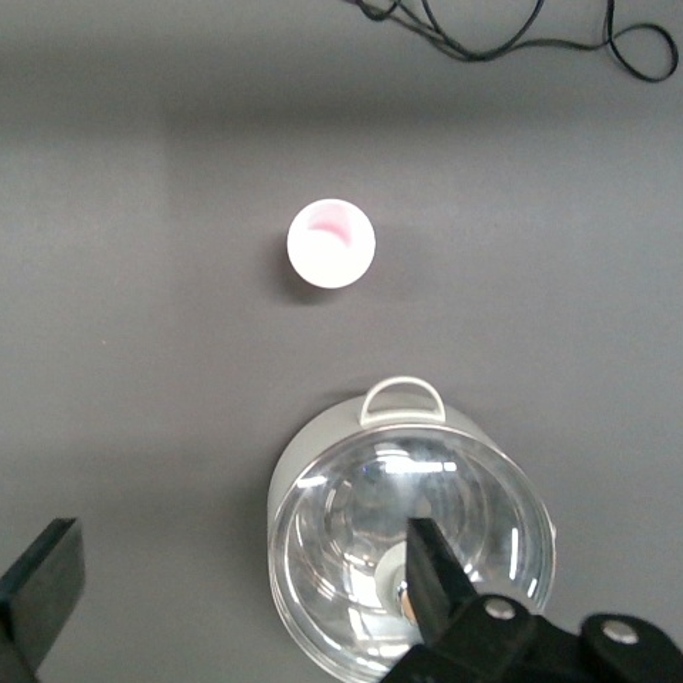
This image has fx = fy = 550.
Q: Next, the distance between the pot at (360, 498) and the cup at (329, 242). Report lengths in inches. Reply in plain English.
A: The segment joining the pot at (360, 498) and the cup at (329, 242) has a length of 10.7 inches.
Q: How wide is the cup at (329, 242), for grasping purposes in inches? Reply in plain English.
A: Side to side, the width of the cup at (329, 242) is about 3.3 inches.
Q: How far away from the viewer does the pot at (360, 498) sit in inches? Reply in plain English.
A: From the lens, the pot at (360, 498) is about 23.1 inches away.
